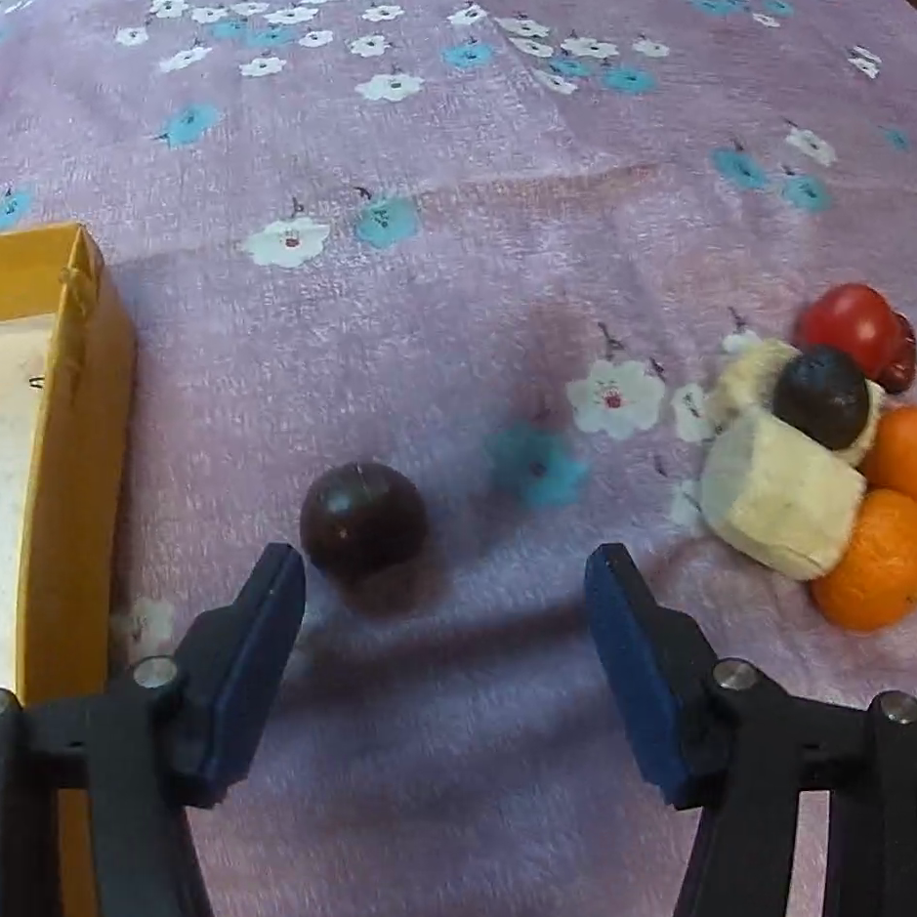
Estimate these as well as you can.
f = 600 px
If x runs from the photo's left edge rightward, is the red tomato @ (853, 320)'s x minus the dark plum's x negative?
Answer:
no
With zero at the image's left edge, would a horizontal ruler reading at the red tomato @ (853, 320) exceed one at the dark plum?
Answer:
yes
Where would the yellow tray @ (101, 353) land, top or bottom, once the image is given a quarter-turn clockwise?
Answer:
top
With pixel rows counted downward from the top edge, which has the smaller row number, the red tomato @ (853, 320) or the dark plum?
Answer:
the red tomato
